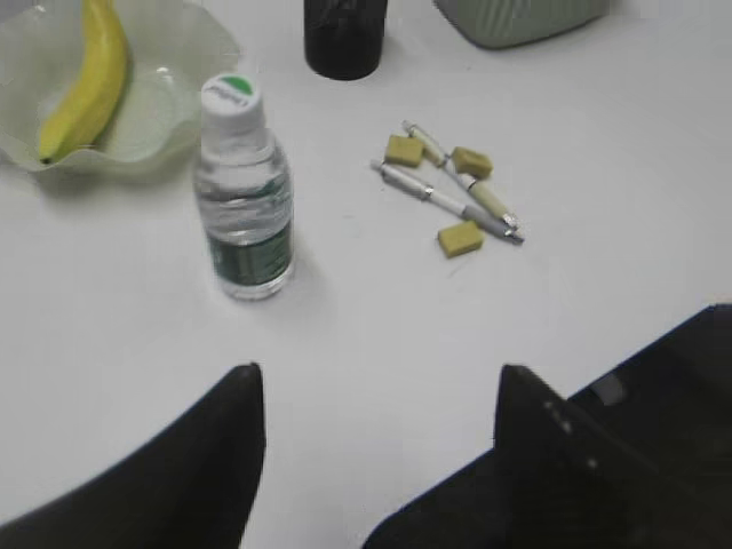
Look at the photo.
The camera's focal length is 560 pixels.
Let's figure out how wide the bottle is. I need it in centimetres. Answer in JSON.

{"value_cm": 5.6}

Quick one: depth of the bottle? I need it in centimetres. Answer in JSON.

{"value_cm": 31.6}

